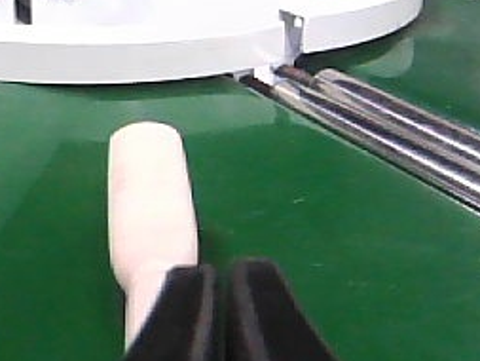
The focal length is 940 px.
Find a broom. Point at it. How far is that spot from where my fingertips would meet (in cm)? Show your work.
Where the fingertips would meet: pixel (220, 333), depth ≈ 12.0 cm
Broom: pixel (152, 213), depth ≈ 40.7 cm
Ahead = object depth - fingertip depth = 40.7 - 12.0 = 28.7 cm
Right of the fingertips ≈ -2.9 cm
Down from the fingertips ≈ 2.0 cm
Distance = √(ahead² + right² + down²) = √(28.7² + (-2.9)² + 2.0²) = 28.9 cm
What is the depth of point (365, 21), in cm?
80.5
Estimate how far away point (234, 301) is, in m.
0.11
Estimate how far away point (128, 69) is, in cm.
69.2
